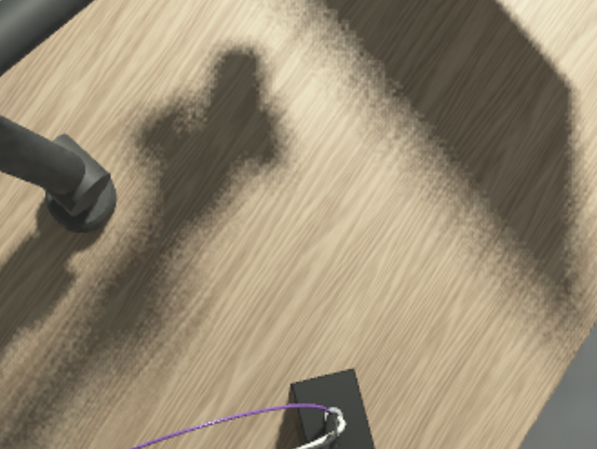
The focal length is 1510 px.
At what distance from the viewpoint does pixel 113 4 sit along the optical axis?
5.646ft

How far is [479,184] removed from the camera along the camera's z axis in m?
1.689

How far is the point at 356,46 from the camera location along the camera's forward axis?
1718mm

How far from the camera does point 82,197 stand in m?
1.529

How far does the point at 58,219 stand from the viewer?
5.366ft
